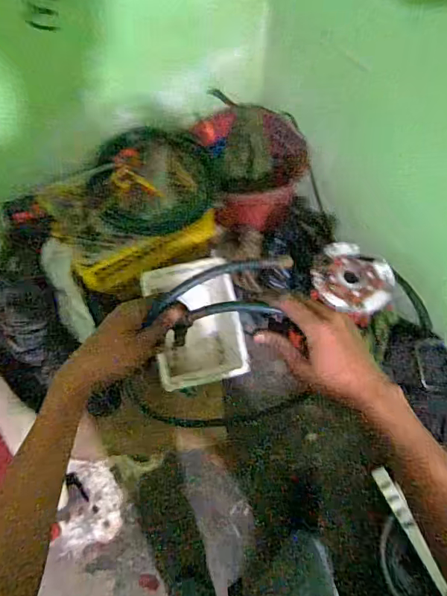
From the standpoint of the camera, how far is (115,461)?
1346 mm

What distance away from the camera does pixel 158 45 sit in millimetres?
1276

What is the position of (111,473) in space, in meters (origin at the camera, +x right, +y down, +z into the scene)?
(-0.334, 0.523, 1.333)

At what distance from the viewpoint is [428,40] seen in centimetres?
121.5

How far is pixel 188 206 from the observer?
1410 mm

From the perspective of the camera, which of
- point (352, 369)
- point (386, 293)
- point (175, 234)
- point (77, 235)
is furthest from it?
point (175, 234)

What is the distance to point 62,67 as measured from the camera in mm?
1188

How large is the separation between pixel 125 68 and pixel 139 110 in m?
0.12

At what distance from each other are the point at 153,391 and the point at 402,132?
43.80 inches

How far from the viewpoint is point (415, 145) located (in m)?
1.36

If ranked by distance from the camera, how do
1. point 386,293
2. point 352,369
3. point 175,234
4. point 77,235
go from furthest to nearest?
point 175,234 > point 77,235 > point 386,293 > point 352,369

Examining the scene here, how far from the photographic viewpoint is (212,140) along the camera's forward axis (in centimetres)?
140.6

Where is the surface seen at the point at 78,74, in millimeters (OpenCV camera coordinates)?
(-396, -612, 1222)

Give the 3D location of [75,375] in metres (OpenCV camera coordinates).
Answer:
(-0.448, 0.236, 1.355)

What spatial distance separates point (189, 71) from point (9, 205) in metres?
0.65

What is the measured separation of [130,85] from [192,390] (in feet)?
3.03

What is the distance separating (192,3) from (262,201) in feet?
1.91

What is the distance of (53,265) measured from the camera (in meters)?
1.28

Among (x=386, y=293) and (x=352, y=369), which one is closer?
(x=352, y=369)

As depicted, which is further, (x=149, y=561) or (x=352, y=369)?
(x=149, y=561)

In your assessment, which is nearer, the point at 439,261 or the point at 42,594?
the point at 42,594

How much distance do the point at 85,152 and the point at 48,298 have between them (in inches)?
17.76

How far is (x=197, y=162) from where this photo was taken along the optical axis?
1399mm
